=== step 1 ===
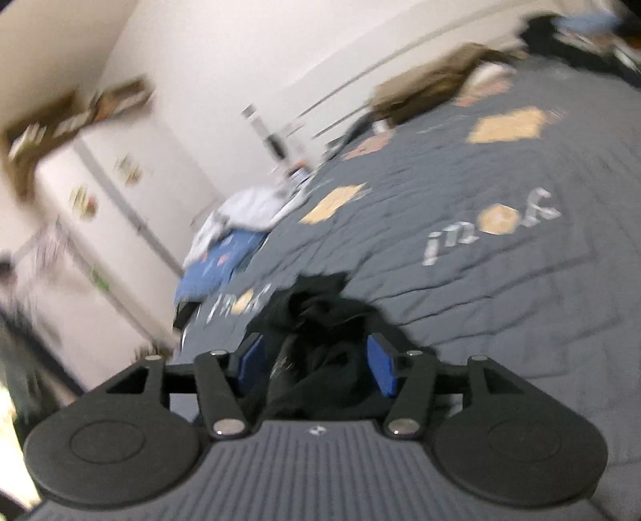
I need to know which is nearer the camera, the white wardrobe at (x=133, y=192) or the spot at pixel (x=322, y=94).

spot at pixel (x=322, y=94)

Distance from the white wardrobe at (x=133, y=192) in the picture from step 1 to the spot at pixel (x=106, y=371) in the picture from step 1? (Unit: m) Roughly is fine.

1.3

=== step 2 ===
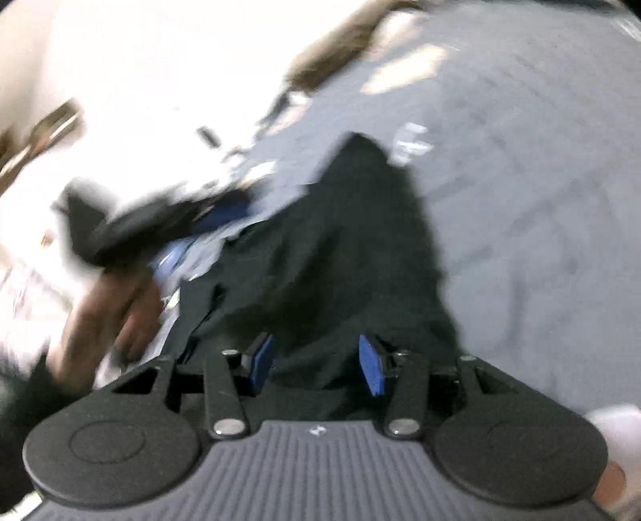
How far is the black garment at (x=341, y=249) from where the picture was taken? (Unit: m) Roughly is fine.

0.3

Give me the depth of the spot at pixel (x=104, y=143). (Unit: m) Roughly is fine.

1.9

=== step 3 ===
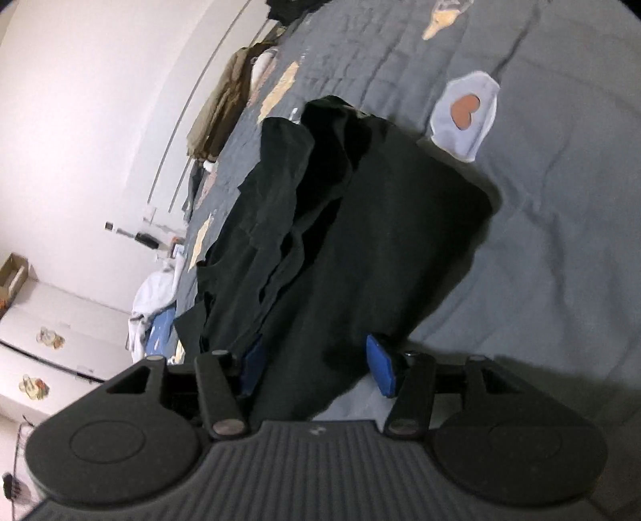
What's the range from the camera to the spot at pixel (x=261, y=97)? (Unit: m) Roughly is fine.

0.9

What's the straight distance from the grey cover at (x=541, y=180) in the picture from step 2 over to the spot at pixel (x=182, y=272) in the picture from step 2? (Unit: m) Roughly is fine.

0.8

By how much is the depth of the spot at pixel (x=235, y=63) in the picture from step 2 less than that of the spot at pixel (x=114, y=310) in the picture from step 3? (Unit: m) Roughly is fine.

0.8

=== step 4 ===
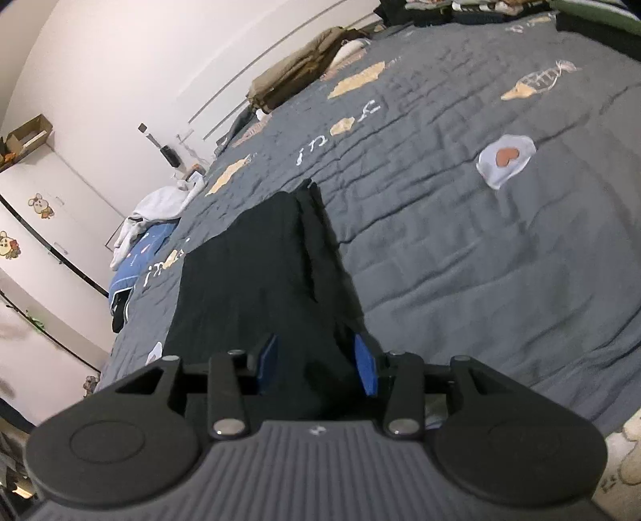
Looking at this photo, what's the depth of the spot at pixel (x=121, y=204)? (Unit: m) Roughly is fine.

2.1

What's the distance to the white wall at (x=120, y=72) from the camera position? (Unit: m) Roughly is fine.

1.4

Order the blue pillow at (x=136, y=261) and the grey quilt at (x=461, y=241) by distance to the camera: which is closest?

grey quilt

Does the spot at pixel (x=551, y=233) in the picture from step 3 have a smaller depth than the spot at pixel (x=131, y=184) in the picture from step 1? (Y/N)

Y

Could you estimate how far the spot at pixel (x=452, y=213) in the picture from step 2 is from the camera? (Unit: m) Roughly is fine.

0.2

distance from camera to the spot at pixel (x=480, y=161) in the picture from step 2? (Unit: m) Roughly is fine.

0.2

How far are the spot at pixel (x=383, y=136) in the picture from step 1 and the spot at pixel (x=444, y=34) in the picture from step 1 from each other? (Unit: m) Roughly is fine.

0.8

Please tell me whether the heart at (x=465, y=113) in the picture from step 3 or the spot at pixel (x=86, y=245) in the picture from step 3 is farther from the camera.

spot at pixel (x=86, y=245) in the picture from step 3

